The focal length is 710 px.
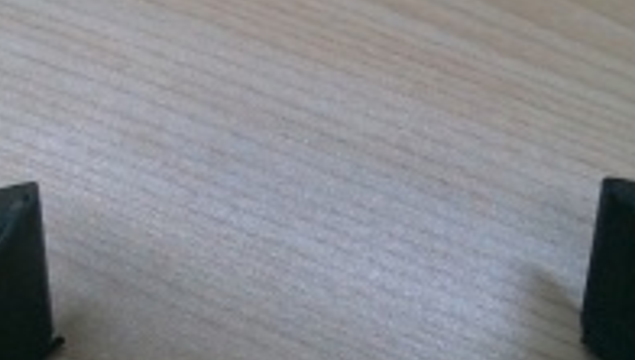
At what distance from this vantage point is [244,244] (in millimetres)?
108

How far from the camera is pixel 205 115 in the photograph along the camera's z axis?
0.387ft

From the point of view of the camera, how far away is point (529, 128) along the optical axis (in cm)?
12.2

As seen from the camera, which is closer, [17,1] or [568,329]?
[568,329]

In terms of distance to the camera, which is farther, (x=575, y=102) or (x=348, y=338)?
(x=575, y=102)

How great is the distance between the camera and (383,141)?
118 millimetres

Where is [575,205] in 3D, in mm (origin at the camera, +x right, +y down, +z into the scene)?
(40, 4, 115)

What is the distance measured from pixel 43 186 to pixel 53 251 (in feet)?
0.04

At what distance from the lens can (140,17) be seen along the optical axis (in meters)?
0.13

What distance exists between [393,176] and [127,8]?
5.8 cm

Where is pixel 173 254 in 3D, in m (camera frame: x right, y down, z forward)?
(-0.022, 0.011, 0.106)

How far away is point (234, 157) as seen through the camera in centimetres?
11.5

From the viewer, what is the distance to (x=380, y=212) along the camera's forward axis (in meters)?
0.11

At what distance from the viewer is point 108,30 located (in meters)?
0.12

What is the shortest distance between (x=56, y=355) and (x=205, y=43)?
5.9 cm

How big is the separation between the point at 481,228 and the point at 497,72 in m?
0.03

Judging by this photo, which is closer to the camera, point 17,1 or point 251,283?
point 251,283

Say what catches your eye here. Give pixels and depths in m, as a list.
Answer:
- pale wooden counter (348, 24): 0.130 m
